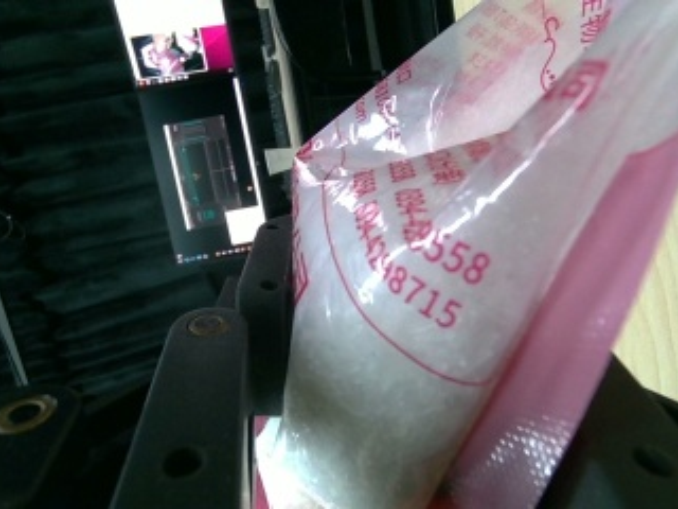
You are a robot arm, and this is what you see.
<question>Tell me which of the point at (145, 457) and the point at (79, 181) is more distant from the lens. Use a full sentence.</question>
<answer>Seen from the camera, of the point at (145, 457) and the point at (79, 181) the further one is the point at (79, 181).</answer>
<question>distance from camera to the bag at (431, 319)? Use a full sentence.</question>
<answer>The distance between the lens and the bag at (431, 319) is 7 centimeters.</answer>
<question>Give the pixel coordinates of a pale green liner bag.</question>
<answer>I can't tell, because I don't see any pale green liner bag.</answer>
